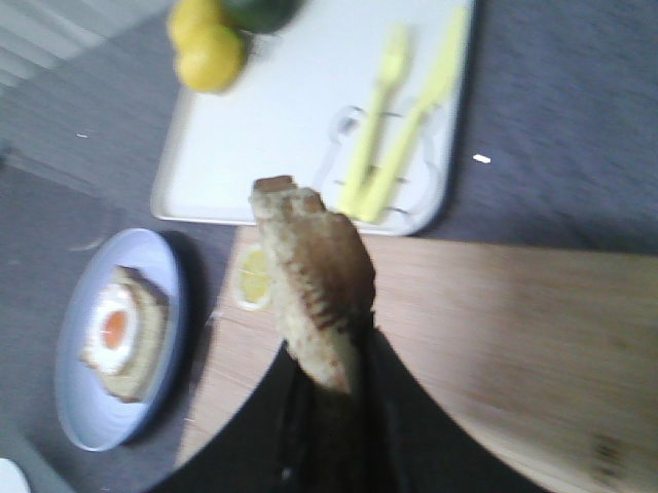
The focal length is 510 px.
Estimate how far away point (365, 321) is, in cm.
10.3
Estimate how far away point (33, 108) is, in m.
0.992
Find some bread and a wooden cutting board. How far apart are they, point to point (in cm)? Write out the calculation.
Bread: pixel (321, 267), depth: about 9.9 cm
Wooden cutting board: pixel (531, 343), depth: about 25.3 cm
Gap across the image: about 11.3 cm
Depth gap = 25.3 - 9.9 = 15.4 cm
Distance = sqrt(gap across the image^2 + depth gap^2) = sqrt(11.3^2 + 15.4^2) = 19.1 cm
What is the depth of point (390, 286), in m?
0.322
